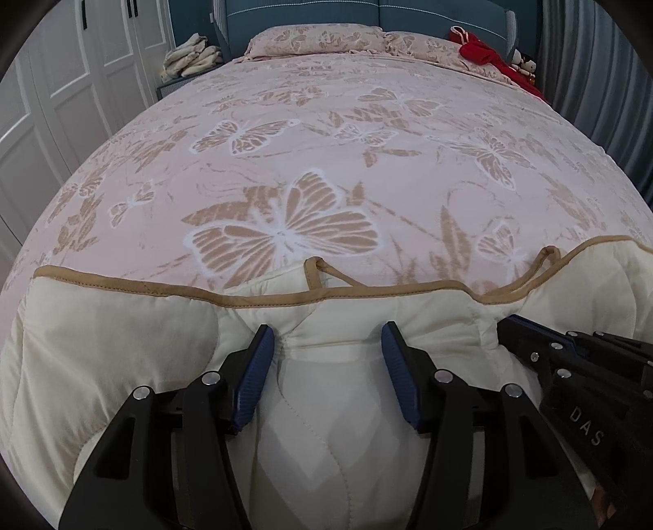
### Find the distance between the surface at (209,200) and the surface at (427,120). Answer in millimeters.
Close to 309 millimeters.

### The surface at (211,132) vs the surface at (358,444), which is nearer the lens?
Going with the surface at (358,444).

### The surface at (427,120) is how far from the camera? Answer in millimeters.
300 millimeters or so.

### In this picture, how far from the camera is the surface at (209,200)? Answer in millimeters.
Looks like 196 millimeters.

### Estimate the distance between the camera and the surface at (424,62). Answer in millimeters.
Approximately 797 millimeters.

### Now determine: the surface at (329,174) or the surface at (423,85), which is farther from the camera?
It would be the surface at (423,85).

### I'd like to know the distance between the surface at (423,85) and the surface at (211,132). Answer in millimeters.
It's about 505 millimeters.

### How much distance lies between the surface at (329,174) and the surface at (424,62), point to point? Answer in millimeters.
Best guess: 1119 millimeters.

